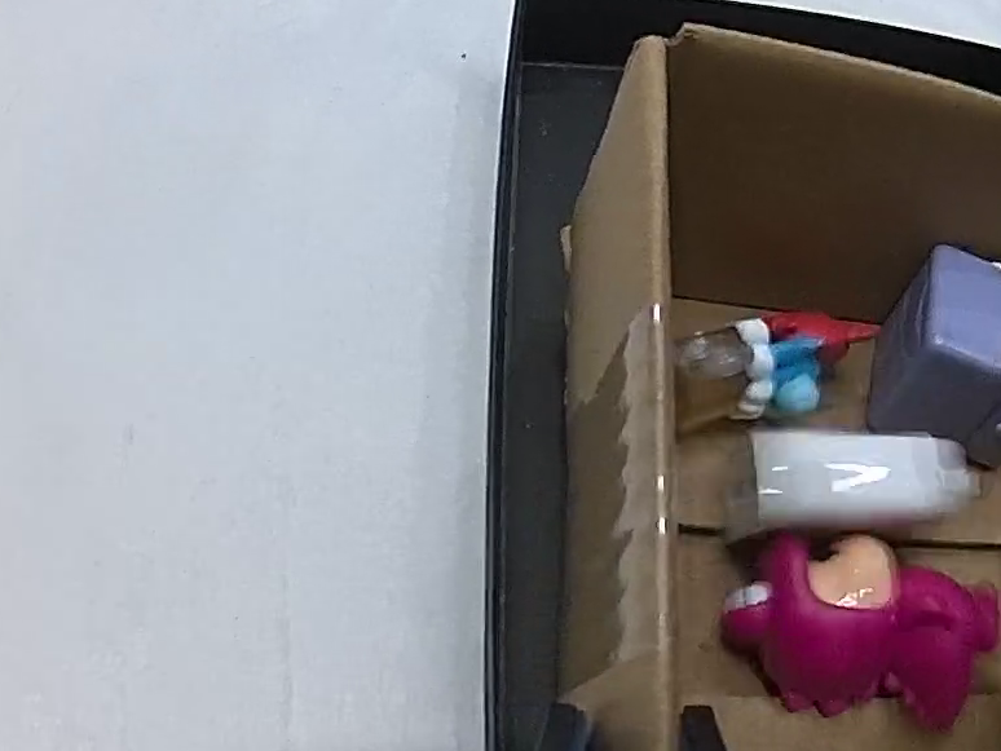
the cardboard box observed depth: 155 millimetres
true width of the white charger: 24 millimetres
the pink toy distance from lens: 213 millimetres
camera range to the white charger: 221 millimetres
